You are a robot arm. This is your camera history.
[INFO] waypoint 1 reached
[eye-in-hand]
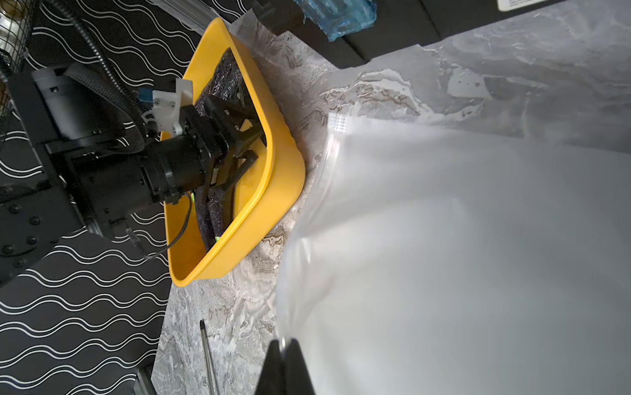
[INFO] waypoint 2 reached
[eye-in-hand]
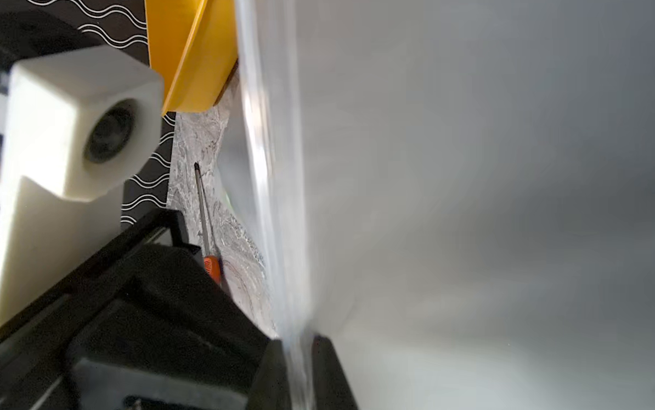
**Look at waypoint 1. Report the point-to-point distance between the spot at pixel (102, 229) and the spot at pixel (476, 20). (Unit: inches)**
14.0

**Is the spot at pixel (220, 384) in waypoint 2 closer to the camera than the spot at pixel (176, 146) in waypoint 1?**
Yes.

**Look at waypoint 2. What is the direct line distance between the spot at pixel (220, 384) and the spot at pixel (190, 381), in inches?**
0.3

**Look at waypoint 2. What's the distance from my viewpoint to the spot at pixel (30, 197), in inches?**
3.8

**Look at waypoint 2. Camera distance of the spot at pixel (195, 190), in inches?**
21.5

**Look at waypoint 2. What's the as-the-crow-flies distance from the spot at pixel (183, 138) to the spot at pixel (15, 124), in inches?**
21.3

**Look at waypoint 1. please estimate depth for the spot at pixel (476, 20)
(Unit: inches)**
8.3

